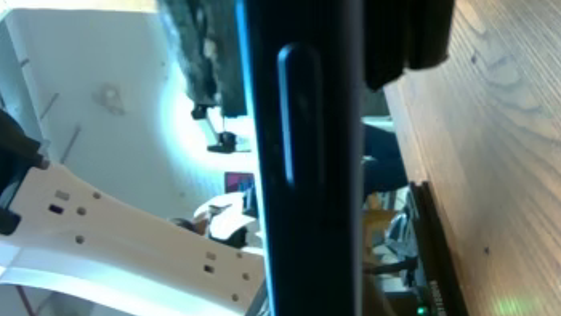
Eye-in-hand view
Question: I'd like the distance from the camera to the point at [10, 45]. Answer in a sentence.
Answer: Looking through the camera, the point at [10, 45] is about 403.8 centimetres away.

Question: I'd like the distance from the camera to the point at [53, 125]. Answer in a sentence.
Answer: Looking through the camera, the point at [53, 125] is about 463.6 centimetres away.

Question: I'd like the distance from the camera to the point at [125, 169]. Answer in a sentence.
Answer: Looking through the camera, the point at [125, 169] is about 466.7 centimetres away.

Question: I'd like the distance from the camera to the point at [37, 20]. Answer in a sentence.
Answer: Looking through the camera, the point at [37, 20] is about 433.1 centimetres away.

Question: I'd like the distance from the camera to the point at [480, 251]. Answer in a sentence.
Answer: Looking through the camera, the point at [480, 251] is about 38.0 centimetres away.

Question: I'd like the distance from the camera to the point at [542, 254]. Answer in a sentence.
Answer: Looking through the camera, the point at [542, 254] is about 28.4 centimetres away.

